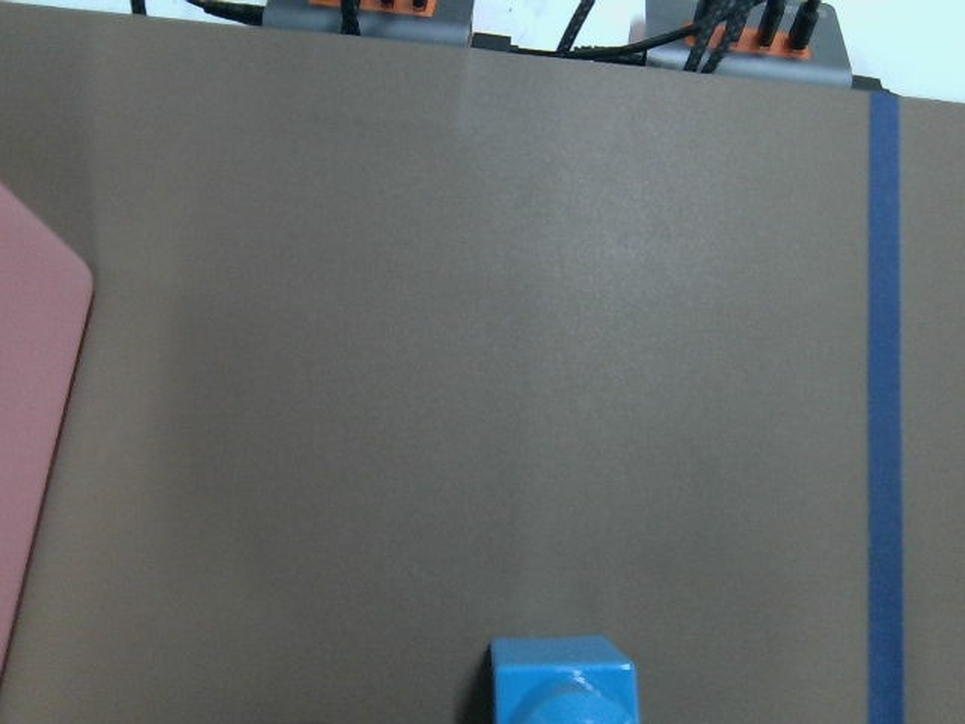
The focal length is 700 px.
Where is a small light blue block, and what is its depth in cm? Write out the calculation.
Position in the image: (578, 679)
Edge pixels: (495, 680), (635, 680)
Span in the image = 635 − 495 = 140 px
Physical span ≈ 3.3 cm
Distance = focal length × physical span ÷ span in the image = 700 × 3.3 ÷ 140 = 16.5 cm
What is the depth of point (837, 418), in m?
0.208
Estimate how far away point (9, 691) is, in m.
0.184
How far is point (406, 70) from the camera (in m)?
0.231
